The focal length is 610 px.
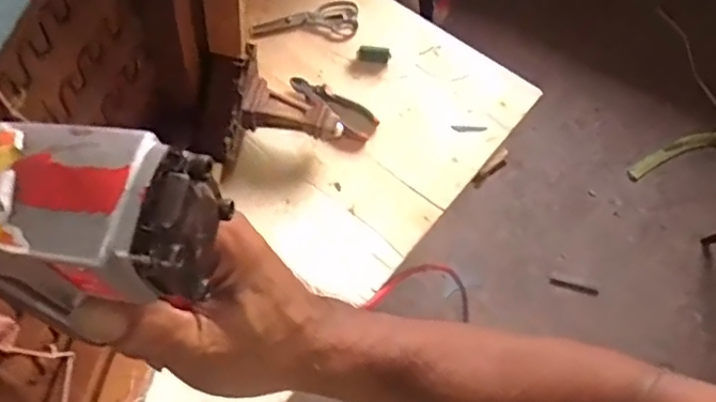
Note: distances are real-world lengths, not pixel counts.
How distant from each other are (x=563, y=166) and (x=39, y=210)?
1.561 m

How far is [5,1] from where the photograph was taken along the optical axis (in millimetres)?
271

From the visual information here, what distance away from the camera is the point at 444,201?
0.987 meters

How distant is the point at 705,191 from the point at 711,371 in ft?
1.418

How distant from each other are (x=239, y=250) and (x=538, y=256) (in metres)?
1.321

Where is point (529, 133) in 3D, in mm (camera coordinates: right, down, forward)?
(469, -186, 1659)

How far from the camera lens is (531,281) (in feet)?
4.803

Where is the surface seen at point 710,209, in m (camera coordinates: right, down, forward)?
(0.859, 0.020, 1.480)

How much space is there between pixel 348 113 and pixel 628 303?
84.8 centimetres

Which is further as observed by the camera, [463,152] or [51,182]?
[463,152]

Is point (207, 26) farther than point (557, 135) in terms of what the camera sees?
No

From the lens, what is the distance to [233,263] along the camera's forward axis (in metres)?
0.266

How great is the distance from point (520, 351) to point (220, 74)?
2.251ft

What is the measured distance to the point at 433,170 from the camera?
1043 millimetres

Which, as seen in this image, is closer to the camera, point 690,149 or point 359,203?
point 359,203

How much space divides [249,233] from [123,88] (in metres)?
0.622

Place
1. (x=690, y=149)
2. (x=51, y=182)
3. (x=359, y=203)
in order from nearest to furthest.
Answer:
1. (x=51, y=182)
2. (x=359, y=203)
3. (x=690, y=149)

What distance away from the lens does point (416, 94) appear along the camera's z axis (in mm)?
1090

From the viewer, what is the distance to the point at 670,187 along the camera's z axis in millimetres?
1506

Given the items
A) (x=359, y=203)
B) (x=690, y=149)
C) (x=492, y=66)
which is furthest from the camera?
(x=690, y=149)

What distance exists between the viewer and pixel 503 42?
5.530ft

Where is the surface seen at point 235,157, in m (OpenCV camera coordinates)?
(-0.199, -0.070, 0.985)

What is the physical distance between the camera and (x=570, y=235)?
150.8cm
